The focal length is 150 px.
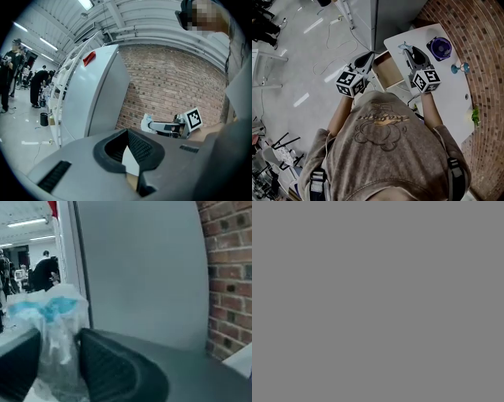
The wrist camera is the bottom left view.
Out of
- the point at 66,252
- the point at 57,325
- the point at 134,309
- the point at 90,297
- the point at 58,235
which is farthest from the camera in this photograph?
the point at 58,235

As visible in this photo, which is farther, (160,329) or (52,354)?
(160,329)

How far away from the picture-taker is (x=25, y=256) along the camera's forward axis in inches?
117.44

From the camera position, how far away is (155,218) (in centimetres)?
47.6

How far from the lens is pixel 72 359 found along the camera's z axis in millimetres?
107

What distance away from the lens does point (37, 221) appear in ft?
8.85

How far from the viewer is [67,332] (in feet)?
0.34

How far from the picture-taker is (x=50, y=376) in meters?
0.10

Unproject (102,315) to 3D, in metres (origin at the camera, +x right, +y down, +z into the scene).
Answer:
(-0.071, 0.047, 0.481)

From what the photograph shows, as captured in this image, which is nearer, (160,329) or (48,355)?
(48,355)

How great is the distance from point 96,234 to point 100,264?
0.09 m

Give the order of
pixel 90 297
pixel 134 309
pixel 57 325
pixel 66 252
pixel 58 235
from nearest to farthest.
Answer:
1. pixel 57 325
2. pixel 66 252
3. pixel 90 297
4. pixel 134 309
5. pixel 58 235

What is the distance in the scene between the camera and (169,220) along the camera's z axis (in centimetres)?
49.8

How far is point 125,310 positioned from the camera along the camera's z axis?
504 mm

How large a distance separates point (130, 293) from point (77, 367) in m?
0.40

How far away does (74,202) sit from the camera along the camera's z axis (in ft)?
1.20

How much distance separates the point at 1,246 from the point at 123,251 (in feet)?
13.00

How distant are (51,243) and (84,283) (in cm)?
347.9

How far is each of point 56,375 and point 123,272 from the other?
15.62 inches

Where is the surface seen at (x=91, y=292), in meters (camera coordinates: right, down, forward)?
(-0.101, -0.024, 0.450)

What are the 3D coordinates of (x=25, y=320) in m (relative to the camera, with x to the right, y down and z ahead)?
(-0.068, 0.018, 0.091)

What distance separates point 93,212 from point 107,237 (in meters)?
0.09

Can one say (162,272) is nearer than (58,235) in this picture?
Yes
